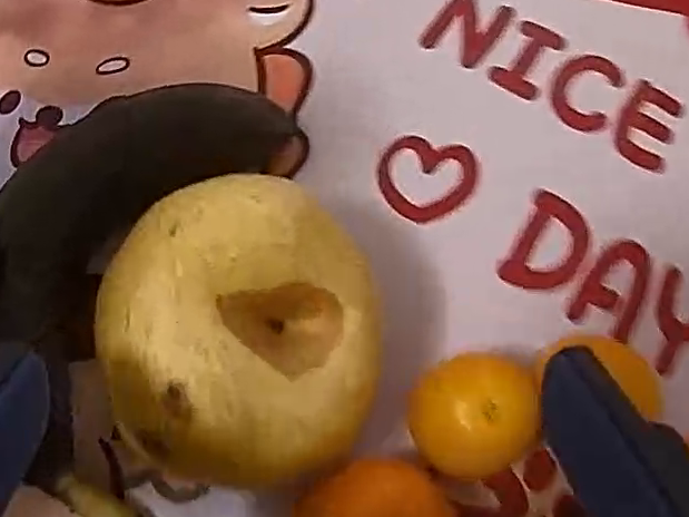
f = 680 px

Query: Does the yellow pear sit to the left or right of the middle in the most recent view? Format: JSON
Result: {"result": "left"}
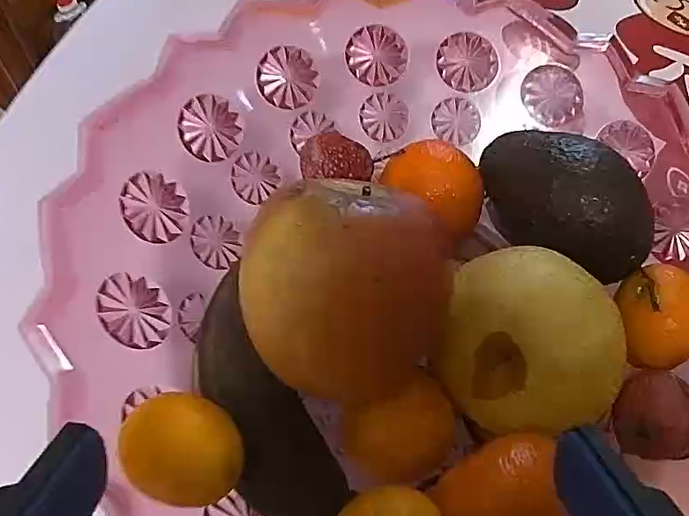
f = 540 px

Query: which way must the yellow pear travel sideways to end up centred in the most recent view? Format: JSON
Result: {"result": "left"}
